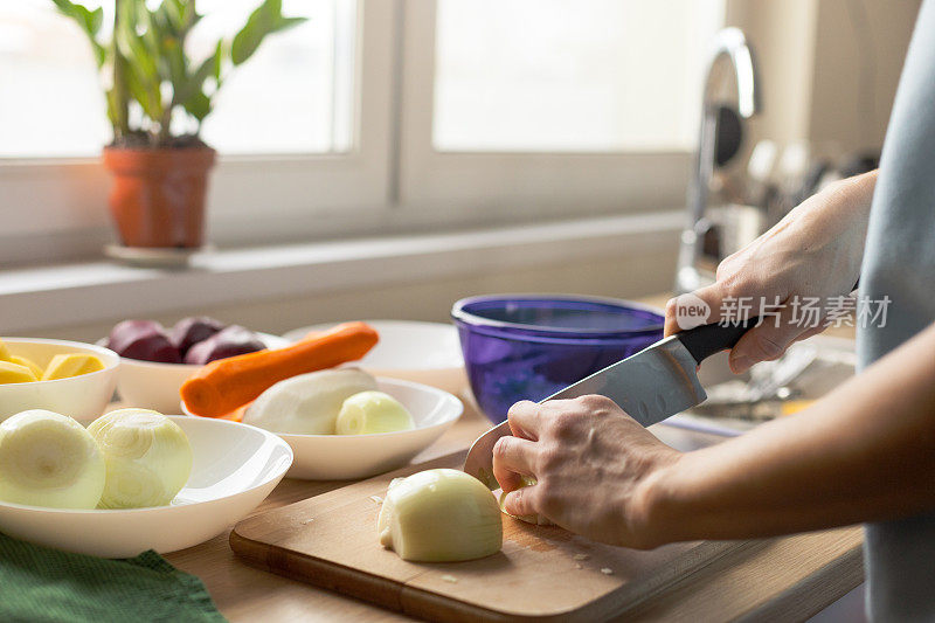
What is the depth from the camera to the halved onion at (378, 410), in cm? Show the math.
Edge pixels: (334, 426), (412, 420)
Real size parallel to the image plane ≈ 6.6 cm
Size in the image = √((412 - 334)² + (426 - 420)²) = 78 px
Focal length ≈ 1070 px
Depth = focal length · real size / size in the image = 1070 · 6.6 / 78 = 90.5 cm
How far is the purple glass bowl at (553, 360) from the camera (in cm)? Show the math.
Edge pixels: (477, 406), (663, 313)
Real size parallel to the image plane ≈ 19.5 cm
Size in the image = √((663 - 477)² + (406 - 313)²) = 208 px
Depth = focal length · real size / size in the image = 1070 · 19.5 / 208 = 100.3 cm
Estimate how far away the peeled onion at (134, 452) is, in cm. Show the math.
Edge pixels: (92, 437), (188, 438)
Real size parallel to the image plane ≈ 6.4 cm
Size in the image = √((188 - 92)² + (438 - 437)²) = 96 px
Depth = focal length · real size / size in the image = 1070 · 6.4 / 96 = 71.3 cm
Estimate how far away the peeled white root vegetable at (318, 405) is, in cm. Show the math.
Edge pixels: (244, 412), (377, 390)
Real size parallel to the image plane ≈ 11.4 cm
Size in the image = √((377 - 244)² + (412 - 390)²) = 135 px
Depth = focal length · real size / size in the image = 1070 · 11.4 / 135 = 90.4 cm
